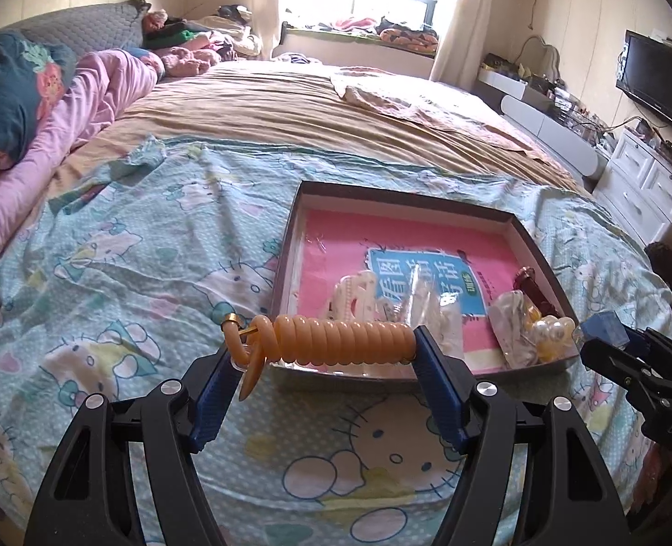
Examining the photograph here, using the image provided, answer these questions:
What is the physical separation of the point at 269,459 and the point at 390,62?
295.1 centimetres

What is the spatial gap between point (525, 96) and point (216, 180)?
229.0 cm

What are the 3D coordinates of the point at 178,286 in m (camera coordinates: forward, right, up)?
(0.234, -0.145, -0.013)

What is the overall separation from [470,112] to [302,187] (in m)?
1.016

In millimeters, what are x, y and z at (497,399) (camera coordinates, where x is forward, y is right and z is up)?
(69, 48, -38)

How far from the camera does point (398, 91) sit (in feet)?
3.133

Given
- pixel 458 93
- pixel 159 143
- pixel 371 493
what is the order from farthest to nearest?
pixel 458 93
pixel 159 143
pixel 371 493

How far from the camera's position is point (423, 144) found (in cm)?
56.5

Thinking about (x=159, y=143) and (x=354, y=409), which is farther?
(x=159, y=143)

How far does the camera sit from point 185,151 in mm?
414

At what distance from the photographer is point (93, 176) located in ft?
1.063

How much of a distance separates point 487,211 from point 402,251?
15.4cm

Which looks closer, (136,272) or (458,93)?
(136,272)

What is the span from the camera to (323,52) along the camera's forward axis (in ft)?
6.798

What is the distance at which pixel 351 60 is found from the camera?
6.984 feet

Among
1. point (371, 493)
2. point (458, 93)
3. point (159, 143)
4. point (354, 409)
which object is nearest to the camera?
point (371, 493)

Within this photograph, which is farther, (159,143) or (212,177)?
(159,143)

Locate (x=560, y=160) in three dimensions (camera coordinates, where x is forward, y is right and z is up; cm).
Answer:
(126.4, 142.0, 68.0)

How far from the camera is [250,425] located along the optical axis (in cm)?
16.5

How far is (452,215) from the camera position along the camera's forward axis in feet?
1.148

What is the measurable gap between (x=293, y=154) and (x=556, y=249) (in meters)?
0.467

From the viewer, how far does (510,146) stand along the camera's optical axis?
0.702 meters

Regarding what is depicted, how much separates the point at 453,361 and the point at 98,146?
75.4 centimetres
